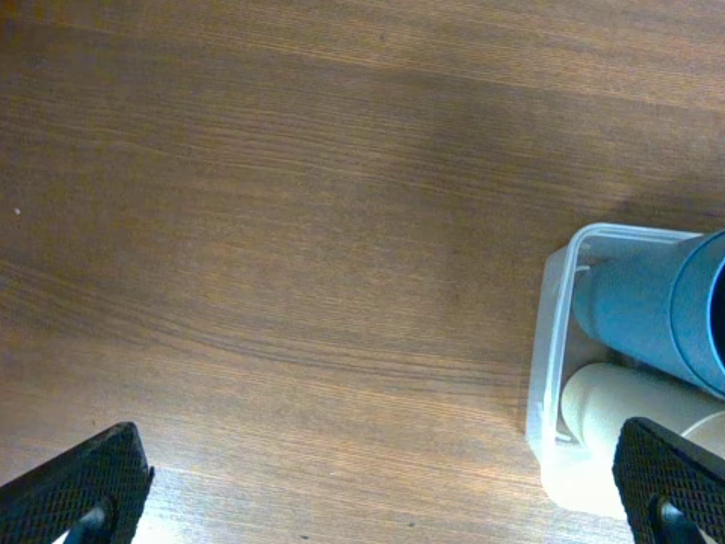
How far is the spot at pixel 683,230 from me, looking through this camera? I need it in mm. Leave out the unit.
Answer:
398
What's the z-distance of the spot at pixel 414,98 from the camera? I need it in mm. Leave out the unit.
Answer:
427
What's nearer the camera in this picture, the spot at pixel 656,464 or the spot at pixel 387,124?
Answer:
spot at pixel 656,464
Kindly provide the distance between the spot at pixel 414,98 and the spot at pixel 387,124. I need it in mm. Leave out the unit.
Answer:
33
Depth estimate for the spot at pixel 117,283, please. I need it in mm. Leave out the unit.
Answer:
441
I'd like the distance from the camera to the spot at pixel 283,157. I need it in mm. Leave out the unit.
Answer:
435
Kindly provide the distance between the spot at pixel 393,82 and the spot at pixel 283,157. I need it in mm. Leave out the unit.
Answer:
117
